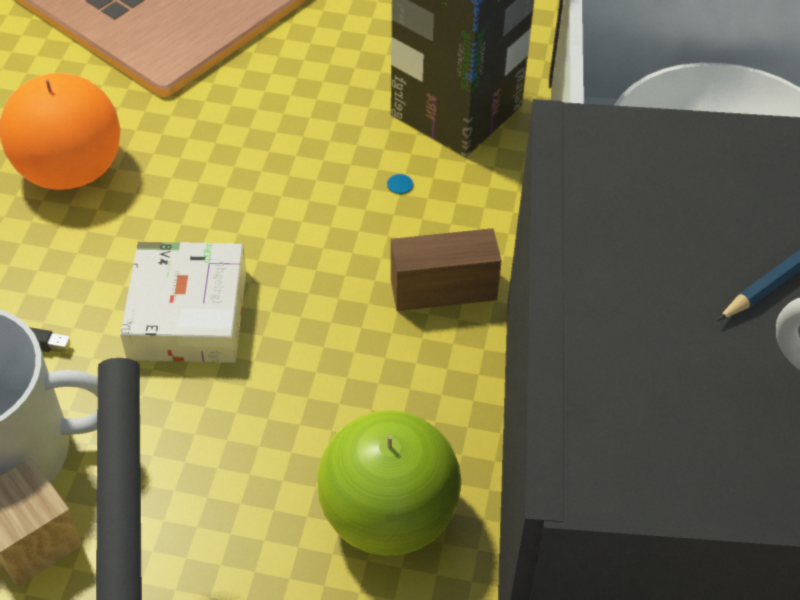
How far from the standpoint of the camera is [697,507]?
1.901 ft

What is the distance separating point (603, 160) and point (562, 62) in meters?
0.205

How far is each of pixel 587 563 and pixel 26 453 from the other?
13.56 inches

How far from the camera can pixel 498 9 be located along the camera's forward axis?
0.887m

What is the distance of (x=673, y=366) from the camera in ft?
2.057

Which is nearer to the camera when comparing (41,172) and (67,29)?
(41,172)

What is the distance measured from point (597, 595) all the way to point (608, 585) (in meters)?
0.012

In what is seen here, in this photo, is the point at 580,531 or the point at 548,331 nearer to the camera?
the point at 580,531

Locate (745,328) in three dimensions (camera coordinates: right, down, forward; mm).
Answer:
(170, 14, 642)

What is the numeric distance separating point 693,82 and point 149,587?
51.5cm

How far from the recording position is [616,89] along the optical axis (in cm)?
97.7

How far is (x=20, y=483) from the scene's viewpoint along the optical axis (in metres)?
0.746

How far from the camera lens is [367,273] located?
90.1cm

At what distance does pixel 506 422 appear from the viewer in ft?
2.590

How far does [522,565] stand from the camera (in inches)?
23.98

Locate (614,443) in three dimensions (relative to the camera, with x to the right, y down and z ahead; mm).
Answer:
(99, 66, 599)
